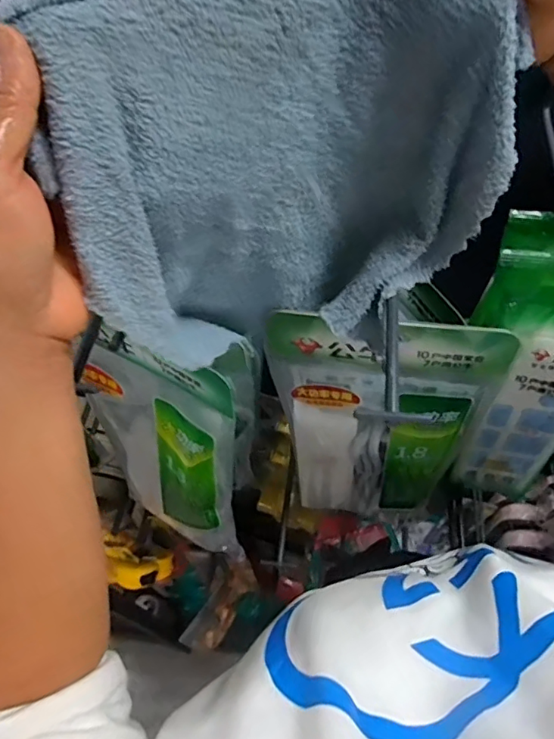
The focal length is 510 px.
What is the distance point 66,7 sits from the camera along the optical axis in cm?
18.5

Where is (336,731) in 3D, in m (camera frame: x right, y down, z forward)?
(0.024, 0.145, 0.215)

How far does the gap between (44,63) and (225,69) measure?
69mm

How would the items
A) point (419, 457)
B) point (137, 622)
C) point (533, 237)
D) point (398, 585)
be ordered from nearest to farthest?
1. point (398, 585)
2. point (533, 237)
3. point (419, 457)
4. point (137, 622)

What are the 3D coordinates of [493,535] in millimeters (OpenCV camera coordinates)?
(452, 345, 1083)

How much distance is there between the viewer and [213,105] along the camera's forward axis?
0.691 feet

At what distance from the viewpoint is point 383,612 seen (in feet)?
0.967

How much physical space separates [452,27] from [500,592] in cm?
27.0

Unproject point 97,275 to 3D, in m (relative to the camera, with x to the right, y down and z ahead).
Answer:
(-0.077, -0.041, 0.220)

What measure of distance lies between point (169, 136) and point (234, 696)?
0.266 m

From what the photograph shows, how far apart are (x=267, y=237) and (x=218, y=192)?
5.0 cm

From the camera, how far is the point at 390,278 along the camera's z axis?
29.5 centimetres

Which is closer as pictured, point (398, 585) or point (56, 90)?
point (56, 90)

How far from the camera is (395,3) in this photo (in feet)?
0.710

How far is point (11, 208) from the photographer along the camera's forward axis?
18.6 centimetres

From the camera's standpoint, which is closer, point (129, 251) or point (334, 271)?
point (129, 251)

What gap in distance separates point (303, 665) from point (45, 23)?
0.301 m

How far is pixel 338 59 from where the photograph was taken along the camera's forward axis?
0.231m

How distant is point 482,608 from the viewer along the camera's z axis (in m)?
0.277

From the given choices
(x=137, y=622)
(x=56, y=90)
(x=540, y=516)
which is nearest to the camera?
(x=56, y=90)

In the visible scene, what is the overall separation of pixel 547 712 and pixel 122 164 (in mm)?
266

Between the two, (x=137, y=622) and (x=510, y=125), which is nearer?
(x=510, y=125)

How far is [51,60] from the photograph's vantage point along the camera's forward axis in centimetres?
18.6
